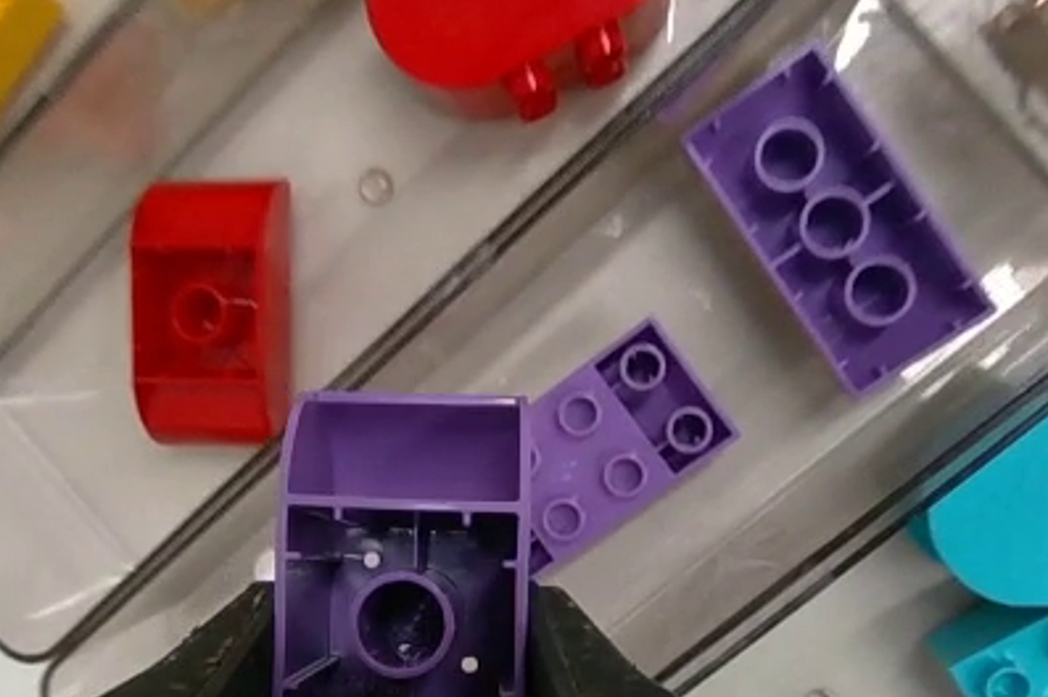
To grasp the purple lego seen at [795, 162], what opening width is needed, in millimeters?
Roughly 31 mm
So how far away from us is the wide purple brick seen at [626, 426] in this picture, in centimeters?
Roughly 21.7 cm
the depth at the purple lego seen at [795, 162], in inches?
Roughly 8.0 in
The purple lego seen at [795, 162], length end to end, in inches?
Roughly 2.5 in
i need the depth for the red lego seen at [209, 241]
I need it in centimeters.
Roughly 22.6 cm
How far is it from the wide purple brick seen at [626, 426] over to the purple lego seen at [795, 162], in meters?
Roughly 0.062 m
